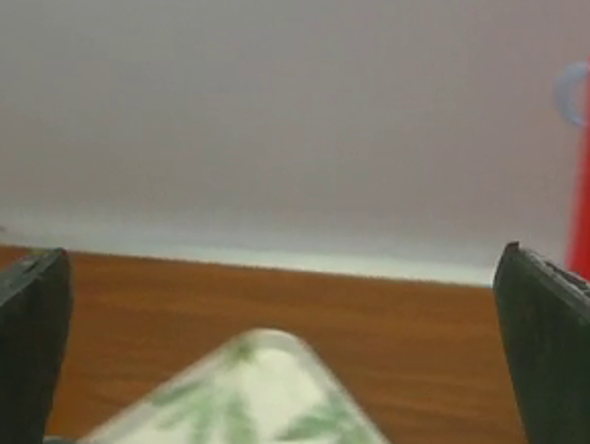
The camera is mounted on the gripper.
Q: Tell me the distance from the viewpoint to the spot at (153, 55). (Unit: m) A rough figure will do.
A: Estimated at 0.72 m.
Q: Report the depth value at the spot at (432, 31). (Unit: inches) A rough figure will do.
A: Maybe 25 in.
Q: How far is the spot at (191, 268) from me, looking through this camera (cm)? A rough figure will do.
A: It's 88 cm away.
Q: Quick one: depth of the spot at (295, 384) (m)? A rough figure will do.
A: I'd estimate 0.75 m.
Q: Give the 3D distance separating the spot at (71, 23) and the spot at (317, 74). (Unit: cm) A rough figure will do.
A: That's roughly 23 cm.
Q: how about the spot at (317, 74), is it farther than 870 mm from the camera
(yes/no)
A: No.
